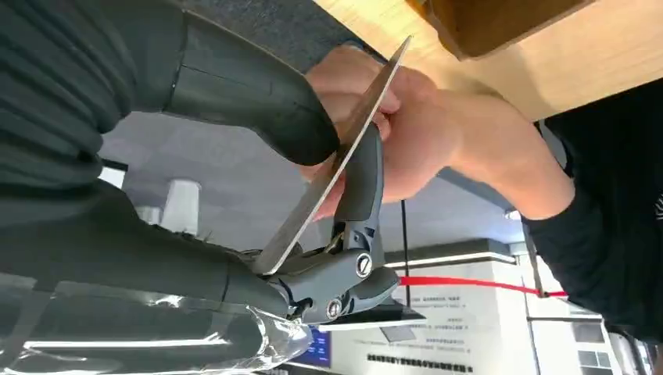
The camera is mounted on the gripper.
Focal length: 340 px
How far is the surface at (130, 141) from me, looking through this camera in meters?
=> About 2.07 meters
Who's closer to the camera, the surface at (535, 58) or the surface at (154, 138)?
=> The surface at (535, 58)
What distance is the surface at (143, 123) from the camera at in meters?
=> About 1.89 meters
